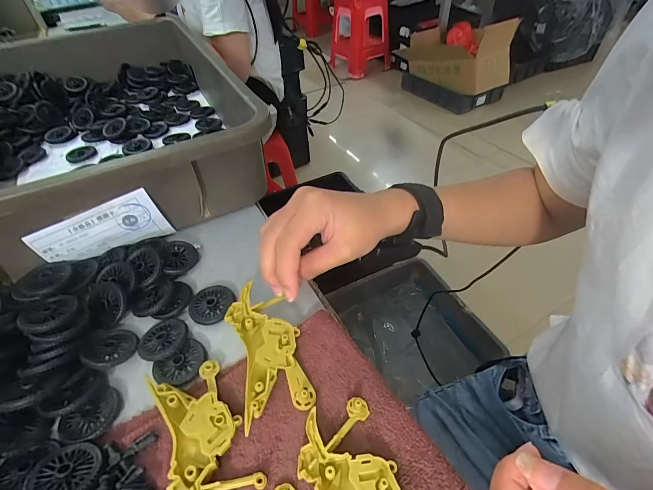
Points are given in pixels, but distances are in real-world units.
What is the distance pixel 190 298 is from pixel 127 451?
11.9 centimetres

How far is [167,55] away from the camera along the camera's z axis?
2.309ft

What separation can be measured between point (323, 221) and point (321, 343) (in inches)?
3.64

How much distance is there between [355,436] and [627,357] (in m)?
0.171

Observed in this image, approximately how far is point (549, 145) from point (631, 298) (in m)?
0.165

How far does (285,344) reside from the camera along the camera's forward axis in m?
0.252

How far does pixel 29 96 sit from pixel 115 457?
0.610 m

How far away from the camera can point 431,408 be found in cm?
43.9

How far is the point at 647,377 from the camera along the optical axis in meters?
0.189

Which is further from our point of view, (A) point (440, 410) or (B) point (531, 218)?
(A) point (440, 410)

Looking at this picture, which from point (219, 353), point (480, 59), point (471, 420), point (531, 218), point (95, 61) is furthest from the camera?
point (480, 59)

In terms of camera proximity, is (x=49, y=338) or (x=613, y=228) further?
(x=49, y=338)

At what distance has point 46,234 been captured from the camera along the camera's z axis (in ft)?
0.980

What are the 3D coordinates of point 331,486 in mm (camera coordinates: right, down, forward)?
(3, 138, 195)

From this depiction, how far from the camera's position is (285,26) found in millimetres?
939

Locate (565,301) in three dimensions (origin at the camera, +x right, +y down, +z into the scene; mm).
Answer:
(773, 184, 1098)

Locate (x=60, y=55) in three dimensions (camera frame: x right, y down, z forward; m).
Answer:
(-0.474, -0.337, 0.606)

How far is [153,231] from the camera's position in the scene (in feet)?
1.125

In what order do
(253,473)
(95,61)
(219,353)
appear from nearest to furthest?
(253,473) < (219,353) < (95,61)

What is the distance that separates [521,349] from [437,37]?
7.367 ft

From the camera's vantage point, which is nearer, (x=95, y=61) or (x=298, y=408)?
(x=298, y=408)

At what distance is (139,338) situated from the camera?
0.278m

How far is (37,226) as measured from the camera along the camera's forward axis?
0.951ft
